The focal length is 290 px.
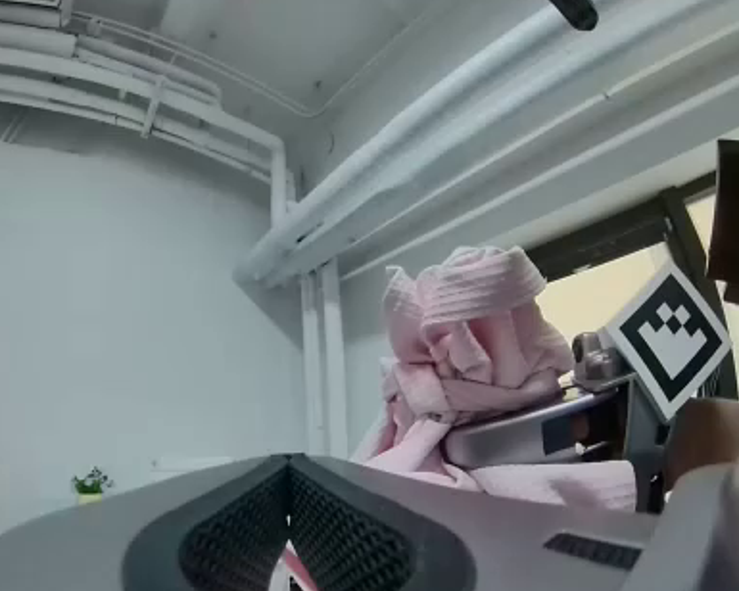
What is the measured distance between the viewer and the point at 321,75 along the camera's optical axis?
165.3 cm

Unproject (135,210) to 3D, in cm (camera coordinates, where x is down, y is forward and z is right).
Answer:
(-52.5, 127.2, -130.0)

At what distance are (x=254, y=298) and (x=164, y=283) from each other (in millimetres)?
584

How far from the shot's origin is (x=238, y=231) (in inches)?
71.41

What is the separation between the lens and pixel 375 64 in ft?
5.258

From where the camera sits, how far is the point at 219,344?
57.95 inches

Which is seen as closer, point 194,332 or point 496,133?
point 496,133

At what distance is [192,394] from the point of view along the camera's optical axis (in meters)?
1.260

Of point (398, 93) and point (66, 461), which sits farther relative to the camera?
point (398, 93)

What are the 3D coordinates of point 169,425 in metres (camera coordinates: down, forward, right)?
(0.650, 1.114, -0.953)

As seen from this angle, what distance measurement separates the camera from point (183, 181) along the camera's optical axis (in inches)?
61.91

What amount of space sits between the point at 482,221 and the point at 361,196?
545mm

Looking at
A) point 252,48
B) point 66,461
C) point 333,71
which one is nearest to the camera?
point 66,461

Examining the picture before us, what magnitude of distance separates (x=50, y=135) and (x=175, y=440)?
194.4cm

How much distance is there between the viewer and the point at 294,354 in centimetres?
187.0

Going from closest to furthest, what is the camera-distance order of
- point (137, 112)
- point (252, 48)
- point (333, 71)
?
1. point (137, 112)
2. point (252, 48)
3. point (333, 71)

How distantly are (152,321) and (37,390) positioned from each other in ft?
2.161

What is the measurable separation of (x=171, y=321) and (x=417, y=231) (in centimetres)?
138.2

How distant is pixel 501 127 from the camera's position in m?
0.951

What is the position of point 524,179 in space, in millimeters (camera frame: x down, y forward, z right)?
(-473, 1161, 656)

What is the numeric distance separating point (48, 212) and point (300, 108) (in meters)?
1.683

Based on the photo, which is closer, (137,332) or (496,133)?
(496,133)

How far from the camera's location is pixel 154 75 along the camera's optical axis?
40.72 inches
